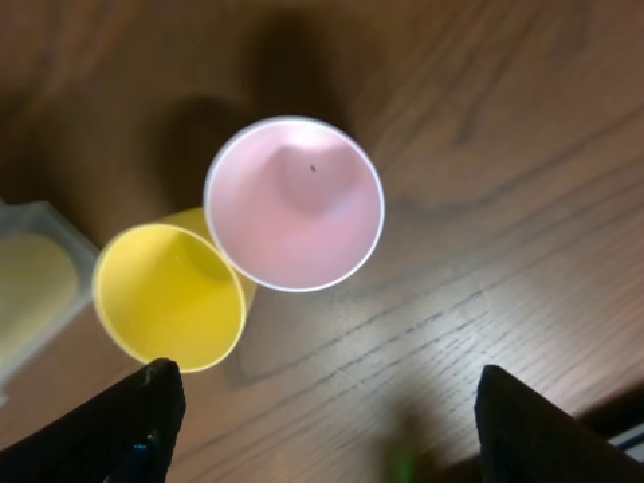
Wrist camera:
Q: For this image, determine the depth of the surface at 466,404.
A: about 302 millimetres
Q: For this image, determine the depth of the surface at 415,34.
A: about 232 millimetres
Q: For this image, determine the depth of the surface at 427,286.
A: about 278 millimetres
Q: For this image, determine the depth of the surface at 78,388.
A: about 337 millimetres
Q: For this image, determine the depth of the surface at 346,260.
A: about 199 millimetres
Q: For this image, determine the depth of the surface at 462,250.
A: about 267 millimetres
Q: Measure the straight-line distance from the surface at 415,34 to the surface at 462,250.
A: about 127 millimetres
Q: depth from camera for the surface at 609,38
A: about 222 millimetres
